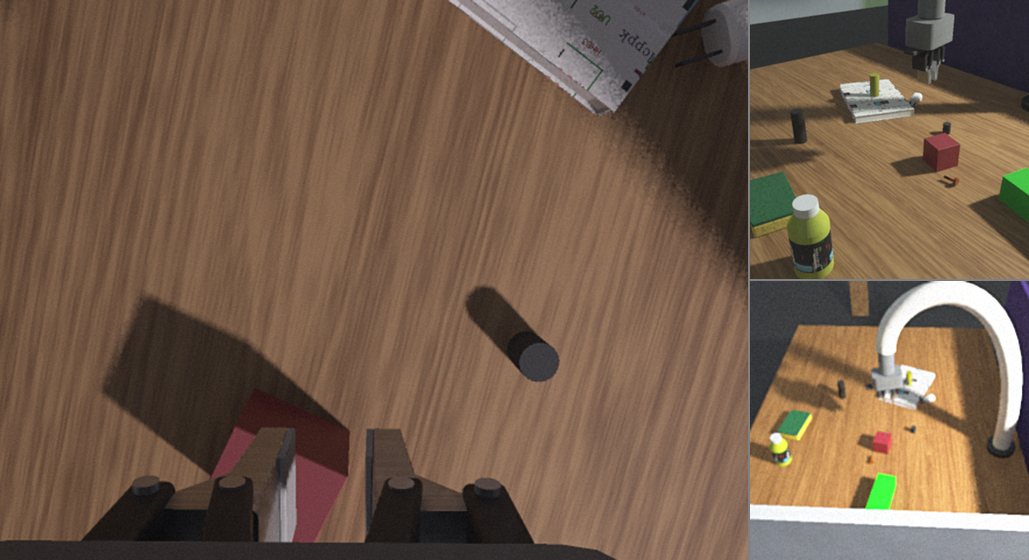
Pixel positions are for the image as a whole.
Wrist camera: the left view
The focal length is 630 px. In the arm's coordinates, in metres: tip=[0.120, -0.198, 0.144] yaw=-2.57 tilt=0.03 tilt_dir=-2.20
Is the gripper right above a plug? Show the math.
Plug: pixel (722, 34)
Where the gripper would land: (345, 335)
Error right in the image ≈ 0.155 m
Error up in the image ≈ 0.131 m
Image right, in the arm's axes = (cos(yaw), sin(yaw)) = (cos(-2.57), sin(-2.57)) = (-0.841, -0.541)
Image up, in the arm's axes = (-sin(yaw), cos(yaw)) = (0.541, -0.841)
Move = error right × image right + error up × image up = 0.155 × (-0.841, -0.541) + 0.131 × (0.541, -0.841) = (-0.059, -0.194) m
Target = tip + move = (0.120, -0.198) + (-0.059, -0.194) = (0.061, -0.392) m
Length of the move = √((-0.059)² + (-0.194)²) = 0.203 m
Lined up (within 0.02 m)? 0.203 ≥ 0.02, so no
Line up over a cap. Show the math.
Cap: pixel (533, 356)
Where the gripper would land: (345, 335)
Error right in the image ≈ 0.081 m
Error up in the image ≈ -0.003 m
Image right, in the arm's axes = (cos(yaw), sin(yaw)) = (cos(-2.57), sin(-2.57)) = (-0.841, -0.541)
Image up, in the arm's axes = (-sin(yaw), cos(yaw)) = (0.541, -0.841)
Move = error right × image right + error up × image up = 0.081 × (-0.841, -0.541) + (-0.003) × (0.541, -0.841) = (-0.070, -0.041) m
Target = tip + move = (0.120, -0.198) + (-0.070, -0.041) = (0.050, -0.239) m
Length of the move = √((-0.070)² + (-0.041)²) = 0.081 m
Lined up before the move (within 0.02 m)? 0.081 ≥ 0.02, so no
